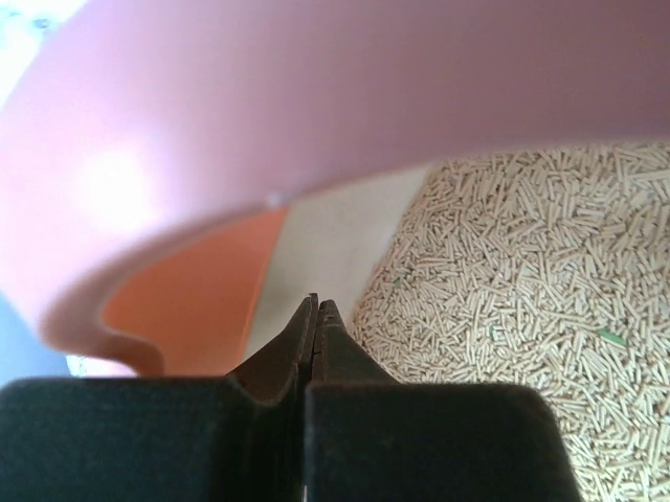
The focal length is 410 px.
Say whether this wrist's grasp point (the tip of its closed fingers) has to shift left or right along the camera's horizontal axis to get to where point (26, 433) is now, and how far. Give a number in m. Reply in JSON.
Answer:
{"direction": "left", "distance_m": 0.018}

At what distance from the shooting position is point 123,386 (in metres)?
0.034

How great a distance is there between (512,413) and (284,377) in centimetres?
5.3

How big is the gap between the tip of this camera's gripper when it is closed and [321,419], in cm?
11.7

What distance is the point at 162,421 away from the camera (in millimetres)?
32

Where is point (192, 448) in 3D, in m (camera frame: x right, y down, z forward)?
(-0.011, 0.015, 0.032)

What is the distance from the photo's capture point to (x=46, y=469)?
30mm

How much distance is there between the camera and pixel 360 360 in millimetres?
89

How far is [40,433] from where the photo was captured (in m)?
0.031

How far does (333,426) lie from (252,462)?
0.023 meters

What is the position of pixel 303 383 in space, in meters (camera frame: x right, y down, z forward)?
(-0.007, 0.024, 0.078)

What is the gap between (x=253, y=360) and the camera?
0.295 ft

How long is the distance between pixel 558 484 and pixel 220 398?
1.10 inches

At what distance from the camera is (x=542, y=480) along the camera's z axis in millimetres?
29

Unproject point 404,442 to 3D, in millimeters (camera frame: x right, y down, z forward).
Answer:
(5, 14, 31)

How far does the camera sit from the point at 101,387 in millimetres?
34

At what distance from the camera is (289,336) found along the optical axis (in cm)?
10.6

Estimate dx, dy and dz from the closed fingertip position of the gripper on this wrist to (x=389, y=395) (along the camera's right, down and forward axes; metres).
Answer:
(0.011, -0.007, -0.116)

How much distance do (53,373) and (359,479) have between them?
470mm
